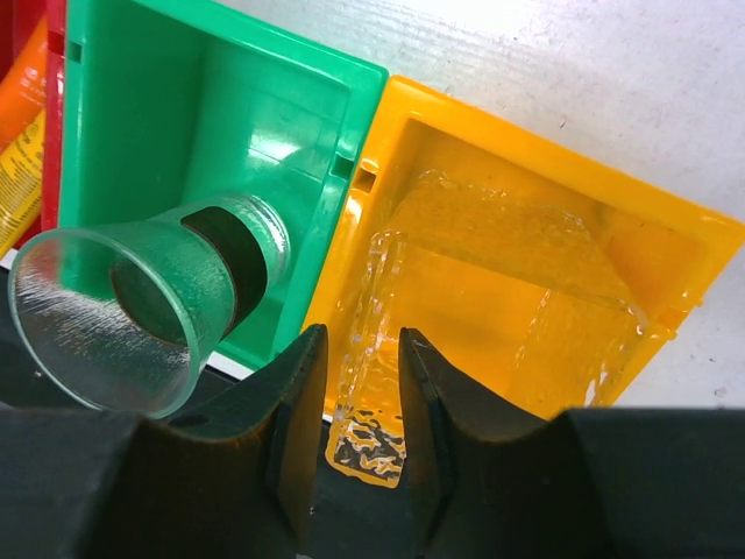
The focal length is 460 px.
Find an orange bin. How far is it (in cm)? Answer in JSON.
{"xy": [547, 268], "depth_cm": 14.4}
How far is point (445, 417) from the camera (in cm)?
7.5
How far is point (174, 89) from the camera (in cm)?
22.2
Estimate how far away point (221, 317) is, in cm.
18.1
